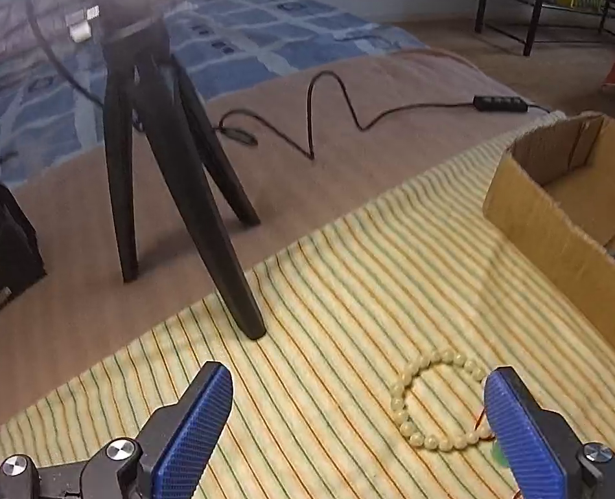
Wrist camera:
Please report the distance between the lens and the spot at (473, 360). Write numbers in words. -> twenty centimetres
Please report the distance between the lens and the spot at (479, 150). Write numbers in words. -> thirty-three centimetres
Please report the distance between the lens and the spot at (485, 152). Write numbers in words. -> thirty-three centimetres
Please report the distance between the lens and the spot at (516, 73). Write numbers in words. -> one hundred twenty-five centimetres
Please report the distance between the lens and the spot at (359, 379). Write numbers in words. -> twenty centimetres
